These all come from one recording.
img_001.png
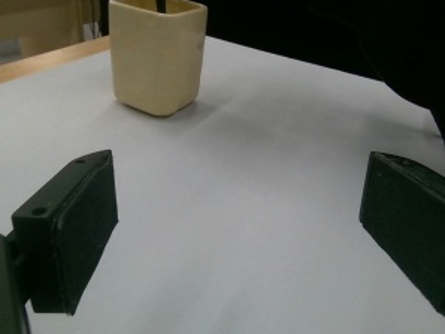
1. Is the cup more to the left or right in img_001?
left
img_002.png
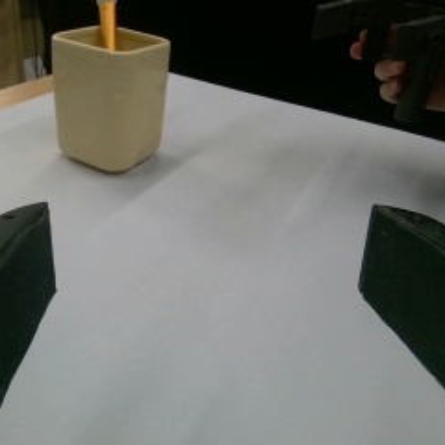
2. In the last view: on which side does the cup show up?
left
